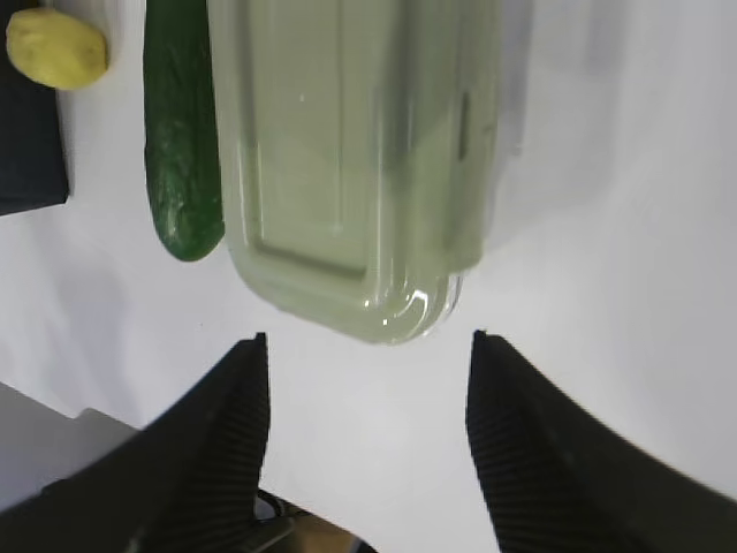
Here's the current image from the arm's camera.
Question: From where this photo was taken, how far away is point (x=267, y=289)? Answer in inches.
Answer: 8.5 inches

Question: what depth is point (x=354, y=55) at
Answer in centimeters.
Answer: 16.3 centimeters

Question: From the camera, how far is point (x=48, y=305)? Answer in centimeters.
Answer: 51.9 centimeters

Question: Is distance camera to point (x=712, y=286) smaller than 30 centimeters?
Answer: yep

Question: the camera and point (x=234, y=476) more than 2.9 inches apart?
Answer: yep

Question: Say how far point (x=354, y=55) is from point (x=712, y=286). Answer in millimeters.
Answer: 131 millimeters

